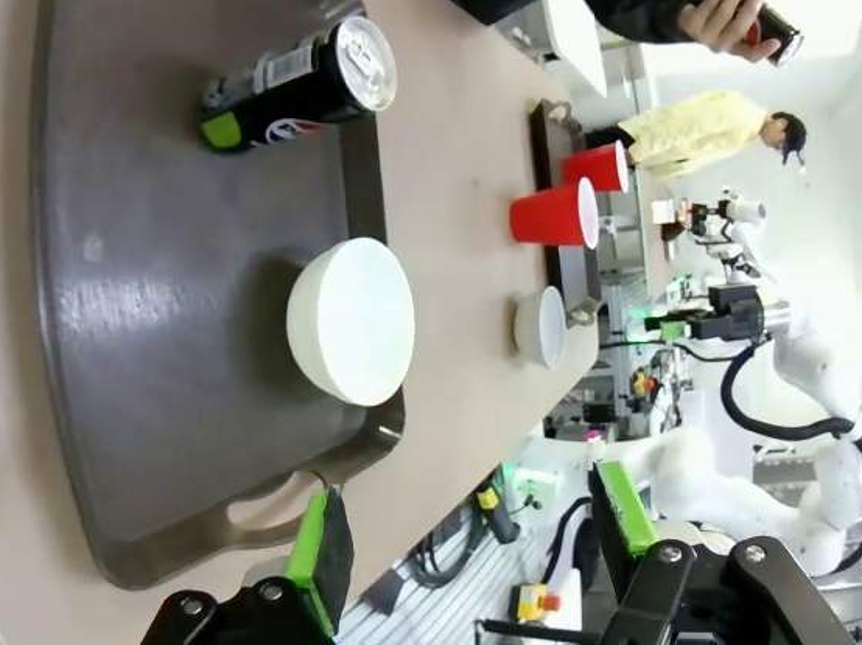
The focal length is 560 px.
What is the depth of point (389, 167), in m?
0.515
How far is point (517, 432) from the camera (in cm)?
74.3
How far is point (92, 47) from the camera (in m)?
0.253
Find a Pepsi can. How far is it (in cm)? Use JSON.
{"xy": [302, 73], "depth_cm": 27.5}
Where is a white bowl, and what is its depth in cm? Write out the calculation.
Pixel: (353, 320)
Opposite edges: (350, 240), (350, 403)
Span in pixels = 403 - 240 = 163 px
Actual span ≈ 10.7 cm
Distance from the camera = focal length · actual span / span in pixels = 560 · 10.7 / 163 = 36.8 cm
